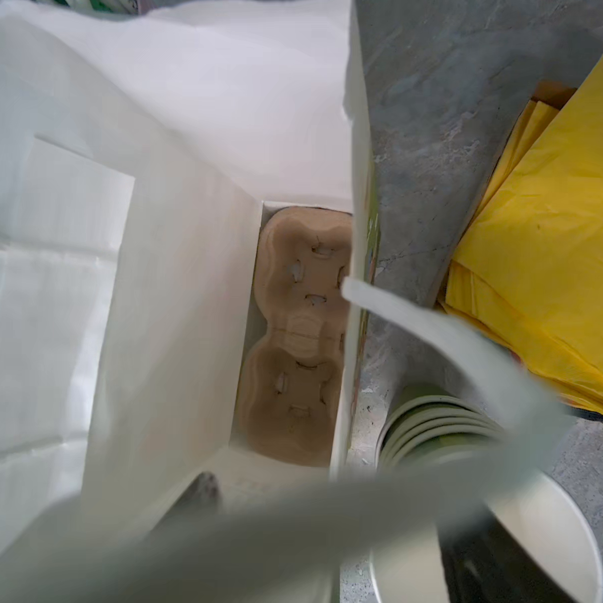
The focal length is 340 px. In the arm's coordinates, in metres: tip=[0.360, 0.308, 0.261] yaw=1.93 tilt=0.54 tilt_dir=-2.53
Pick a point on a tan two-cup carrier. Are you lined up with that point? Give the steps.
Tan two-cup carrier: at (299, 333)
Going straight down, the gripper lands at: (327, 473)
Error right in the picture: about -0.052 m
Error up in the picture: about 0.033 m
Picture right, in the arm's axes = (cos(yaw), sin(yaw)) = (cos(1.93), sin(1.93)) = (-0.352, 0.936)
Picture up, in the arm's axes = (-sin(yaw), cos(yaw)) = (-0.936, -0.352)
Move = error right * picture right + error up * picture up = -0.052 * (-0.352, 0.936) + 0.033 * (-0.936, -0.352) = (-0.013, -0.060) m
New position = tip + move = (0.360, 0.308) + (-0.013, -0.060) = (0.347, 0.248) m
Distance to move = sqrt((-0.013)^2 + (-0.060)^2) = 0.061 m
Lined up (within 0.02 m)? 0.061 >= 0.02, so no
